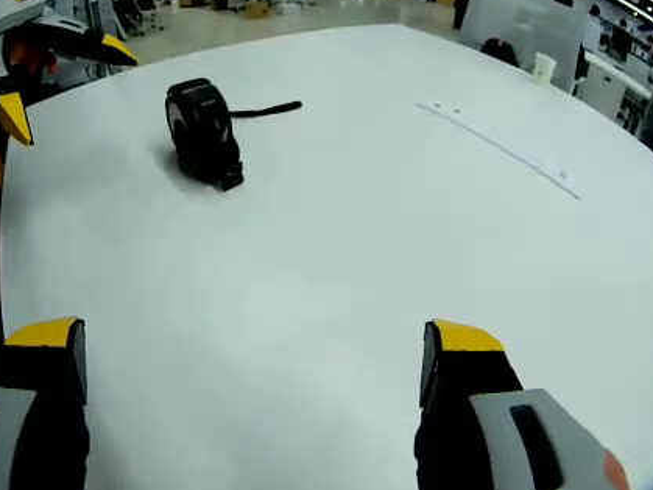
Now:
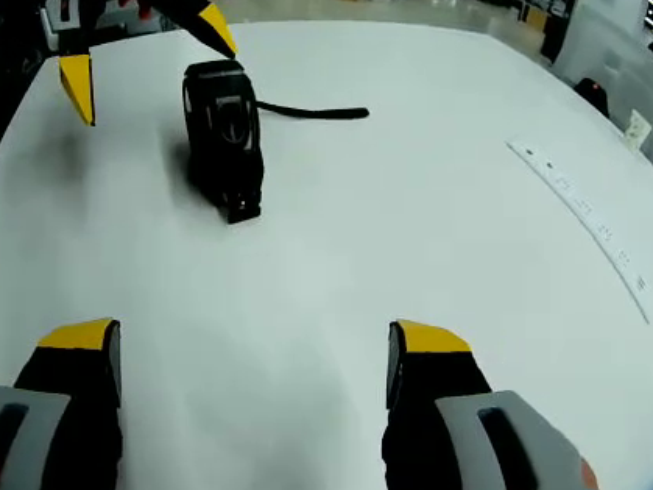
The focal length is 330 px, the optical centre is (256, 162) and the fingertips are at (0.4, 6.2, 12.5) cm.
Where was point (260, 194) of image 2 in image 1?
[241, 165]
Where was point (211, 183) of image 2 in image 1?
[201, 168]
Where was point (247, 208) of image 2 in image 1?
[234, 177]
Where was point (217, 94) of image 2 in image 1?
[199, 100]
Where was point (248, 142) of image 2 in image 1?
[224, 134]
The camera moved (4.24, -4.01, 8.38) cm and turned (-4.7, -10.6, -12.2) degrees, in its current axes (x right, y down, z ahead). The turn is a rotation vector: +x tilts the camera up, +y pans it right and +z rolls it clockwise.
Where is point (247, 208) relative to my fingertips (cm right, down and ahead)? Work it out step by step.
In image 1: (234, 177)
Lens distortion: small
Without the rotation = (234, 177) rotated by (4.7, 10.6, 12.2) degrees = (295, 152)
Disparity in y = 152 - 208 = -56 px
Pixels from centre = 152 - 162 = -10 px
Depth = (focal length * move down - pixels from centre * move ahead) / disparity = (330 * (-4.01) - (-10) * 8.38) / (-56) = (-1323.3 - (-83.8)) / (-56) = -1239.5 / (-56) = 22.1 cm
Right of the camera = (x - centre x) * depth / focal length = (247 - 256) * 22.1 / 330 = -0.6 cm
Down from the camera = (y - centre y) * depth / focal length = (208 - 162) * 22.1 / 330 = 3.1 cm
From the fingertips = (right, down, depth) - fingertips = (-0.6, 3.1, 22.1) - (0.4, 6.2, 12.5) = (-1.0, -3.1, 9.6) cm
Would closing now pinch that exact spot? no
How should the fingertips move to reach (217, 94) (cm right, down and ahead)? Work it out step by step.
In image 1: (199, 100)
Lens distortion: small
Without the rotation = (199, 100) rotated by (4.7, 10.6, 12.2) degrees = (277, 68)
Disparity in x = 277 - 217 = 60 px
Pixels from centre = 277 - 256 = 21 px
Depth = (focal length * move right - pixels from centre * move ahead) / disparity = (330 * 4.24 - 21 * 8.38) / 60 = (1399.2 - 175.98) / 60 = 1223.22 / 60 = 20.4 cm
Right of the camera = (x - centre x) * depth / focal length = (217 - 256) * 20.4 / 330 = -2.4 cm
Down from the camera = (y - centre y) * depth / focal length = (94 - 162) * 20.4 / 330 = -4.2 cm
From the fingertips = (right, down, depth) - fingertips = (-2.4, -4.2, 20.4) - (0.4, 6.2, 12.5) = (-2.8, -10.4, 7.9) cm
Would closing now pinch that exact spot? no
